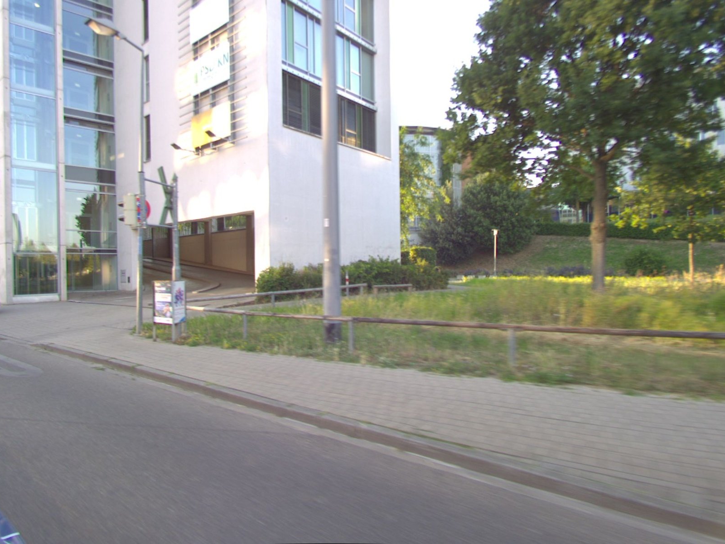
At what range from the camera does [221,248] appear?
35.2 meters

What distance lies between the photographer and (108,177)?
2595 centimetres

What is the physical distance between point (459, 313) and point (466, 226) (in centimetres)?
4231

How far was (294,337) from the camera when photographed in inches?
329

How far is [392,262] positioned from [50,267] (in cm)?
1824

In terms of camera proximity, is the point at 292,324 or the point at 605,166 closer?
the point at 292,324

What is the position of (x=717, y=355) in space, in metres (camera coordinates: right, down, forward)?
(5.07, 1.16, 6.84)

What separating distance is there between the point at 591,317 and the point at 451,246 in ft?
133

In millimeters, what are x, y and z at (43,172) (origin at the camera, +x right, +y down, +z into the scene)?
(-15898, -4813, 21503)

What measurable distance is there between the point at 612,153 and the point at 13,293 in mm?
25191

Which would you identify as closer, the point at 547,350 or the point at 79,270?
the point at 547,350

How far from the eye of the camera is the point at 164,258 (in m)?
39.4

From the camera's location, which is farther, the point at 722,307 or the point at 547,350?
the point at 722,307

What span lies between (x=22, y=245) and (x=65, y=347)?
21.2m

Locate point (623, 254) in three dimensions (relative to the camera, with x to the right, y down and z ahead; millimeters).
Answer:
(24585, -1658, 44580)

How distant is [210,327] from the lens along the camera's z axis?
35.0 ft

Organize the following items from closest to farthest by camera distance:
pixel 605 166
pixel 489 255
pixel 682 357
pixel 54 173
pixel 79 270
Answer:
pixel 682 357 < pixel 605 166 < pixel 54 173 < pixel 79 270 < pixel 489 255

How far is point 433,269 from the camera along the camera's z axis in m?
24.5

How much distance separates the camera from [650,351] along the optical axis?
22.9 ft

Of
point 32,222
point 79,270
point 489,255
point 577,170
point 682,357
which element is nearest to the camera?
point 682,357

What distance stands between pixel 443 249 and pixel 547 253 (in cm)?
1052

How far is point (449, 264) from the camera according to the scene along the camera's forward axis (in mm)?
51542

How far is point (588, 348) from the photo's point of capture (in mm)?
7494
